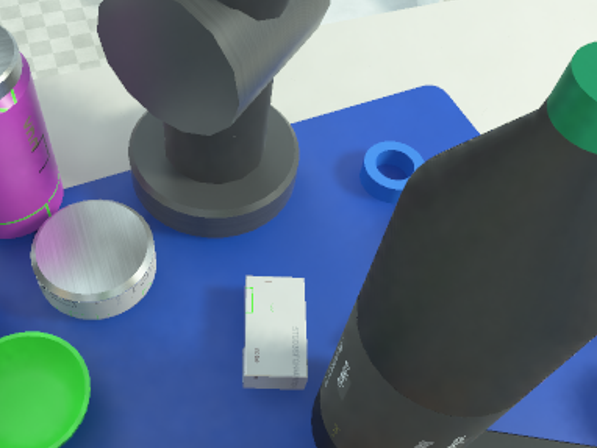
From the bowl at pixel (21,398), how far is the point at (482,83)? Use m. Leave out the unit.
0.490
In this photo, does the point at (479,102) lie less than 0.4 m from the point the shot was taken from?
Nope
Is the gap between the camera and the bowl at pixel (21,398) smaller than 0.9 m?
Yep
